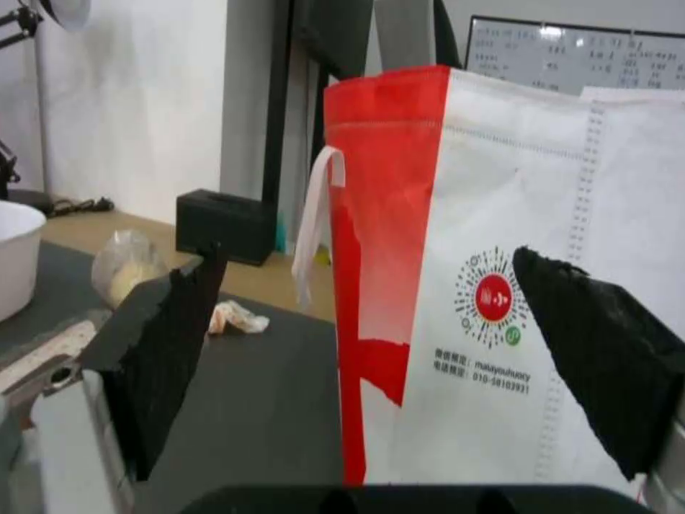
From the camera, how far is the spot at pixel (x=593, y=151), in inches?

7.2 in.

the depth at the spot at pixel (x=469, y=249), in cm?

20.5 cm.

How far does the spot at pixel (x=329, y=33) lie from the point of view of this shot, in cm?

109.8 cm.

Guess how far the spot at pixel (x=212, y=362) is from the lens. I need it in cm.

48.5 cm.

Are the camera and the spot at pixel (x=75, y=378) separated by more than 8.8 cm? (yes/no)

No.

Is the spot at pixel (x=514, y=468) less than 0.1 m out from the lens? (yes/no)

No.

